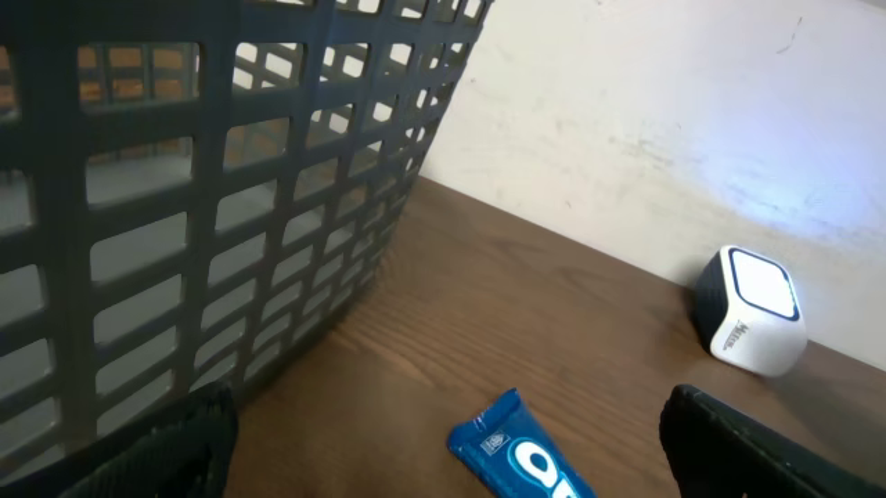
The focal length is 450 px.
How far is the grey basket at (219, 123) in front of your fingers, counting only the gripper's forward direction? -> Roughly 48 mm
Q: lateral offset of the grey basket from the end effector's fingertips. -> Left by 58 mm
Quick check: fingertips to the blue Oreo pack, along the approach axis, how far? -> Roughly 122 mm
How far must I translate sideways so my jaws align with the blue Oreo pack? -> Right by 36 mm
To have my jaws aim straight at the grey basket, which way in my camera view: up or down? -> Up
